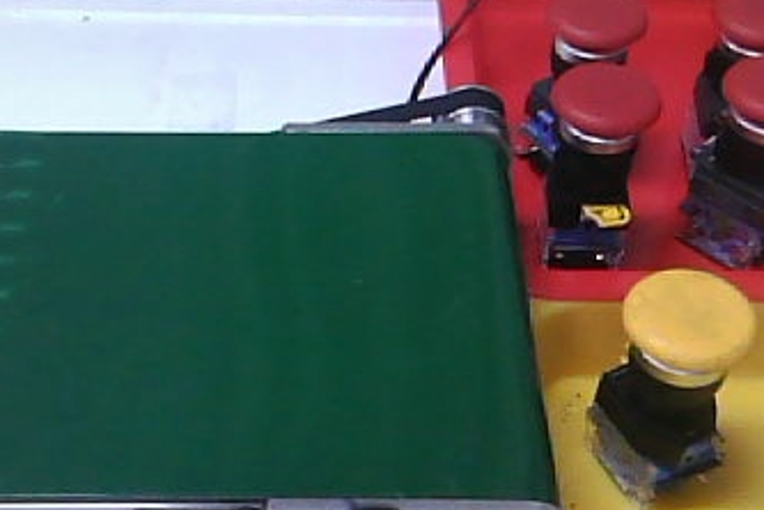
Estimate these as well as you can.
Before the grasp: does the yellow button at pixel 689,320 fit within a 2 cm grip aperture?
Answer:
no
